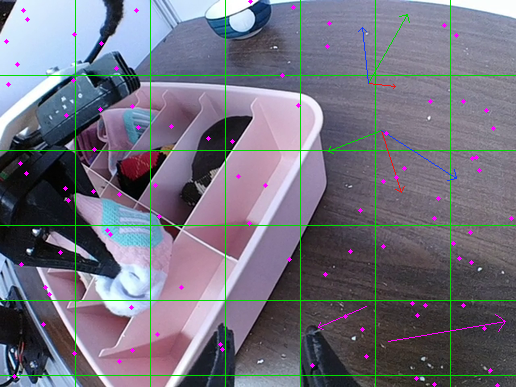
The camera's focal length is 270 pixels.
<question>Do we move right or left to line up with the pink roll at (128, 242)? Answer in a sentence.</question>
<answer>With respect to the fingers, the pink roll at (128, 242) is located on the left.</answer>
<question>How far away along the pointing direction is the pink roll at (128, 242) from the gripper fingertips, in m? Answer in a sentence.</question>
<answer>Counting only the direction the gripper points, the pink roll at (128, 242) is ahead of the jaw tips by 0.061 metres.</answer>
